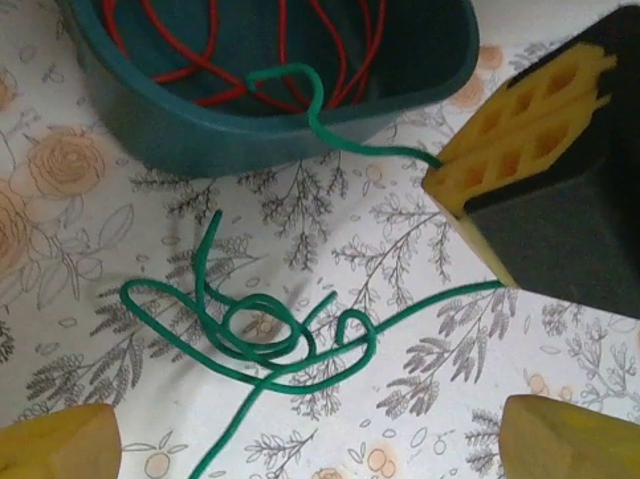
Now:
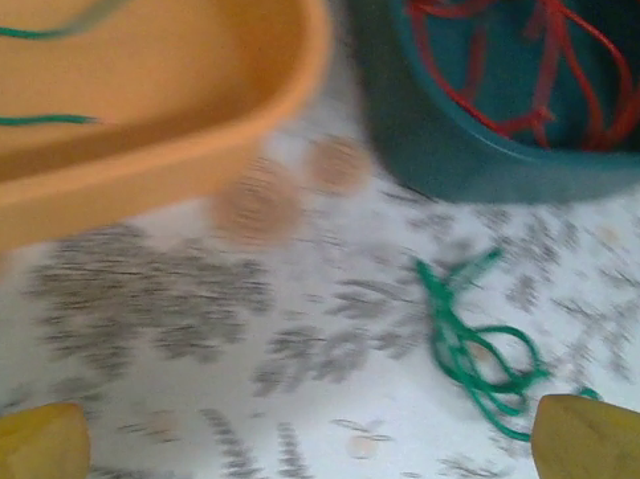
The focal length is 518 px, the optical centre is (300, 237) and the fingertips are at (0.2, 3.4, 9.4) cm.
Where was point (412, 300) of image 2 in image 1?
[185, 292]
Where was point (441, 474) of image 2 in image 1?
[249, 462]
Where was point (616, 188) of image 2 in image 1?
[378, 127]
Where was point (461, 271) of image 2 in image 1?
[233, 247]
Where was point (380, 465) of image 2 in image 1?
[182, 476]
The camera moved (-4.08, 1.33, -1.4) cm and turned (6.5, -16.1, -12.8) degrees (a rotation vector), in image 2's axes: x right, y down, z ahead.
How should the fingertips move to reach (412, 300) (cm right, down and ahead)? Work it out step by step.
In image 1: (185, 292)
Lens distortion: small
With the camera's turn undone = (185, 292) rotated by (-6.5, 16.1, 12.8) degrees = (315, 339)
Disparity in x = 315 − 412 = -97 px
Pixels from centre = 315 − 300 = 15 px
Depth = (focal length × move right − pixels from centre × move ahead) / disparity = (518 × (-4.08) − 15 × (-1.4)) / (-97) = (-2113.44 − (-21)) / (-97) = -2092.44 / (-97) = 21.6 cm
Right of the camera = (x − centre x) × depth / focal length = (412 − 300) × 21.6 / 518 = 4.7 cm
Down from the camera = (y − centre y) × depth / focal length = (300 − 237) × 21.6 / 518 = 2.6 cm
Offset = (right, down, depth) − fingertips = (4.7, 2.6, 21.6) − (0.2, 3.4, 9.4) = (4.5, -0.8, 12.2) cm
Between the fingers? no
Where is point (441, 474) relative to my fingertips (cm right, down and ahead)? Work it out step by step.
In image 1: (249, 462)
Lens distortion: small
With the camera's turn undone = (249, 462) rotated by (-6.5, 16.1, 12.8) degrees = (337, 534)
Disparity in x = 337 − 441 = -104 px
Pixels from centre = 337 − 300 = 37 px
Depth = (focal length × move right − pixels from centre × move ahead) / disparity = (518 × (-4.08) − 37 × (-1.4)) / (-104) = (-2113.44 − (-51.8)) / (-104) = -2061.64 / (-104) = 19.8 cm
Right of the camera = (x − centre x) × depth / focal length = (441 − 300) × 19.8 / 518 = 5.4 cm
Down from the camera = (y − centre y) × depth / focal length = (474 − 237) × 19.8 / 518 = 9.1 cm
Offset = (right, down, depth) − fingertips = (5.4, 9.1, 19.8) − (0.2, 3.4, 9.4) = (5.2, 5.7, 10.4) cm
Between the fingers? no
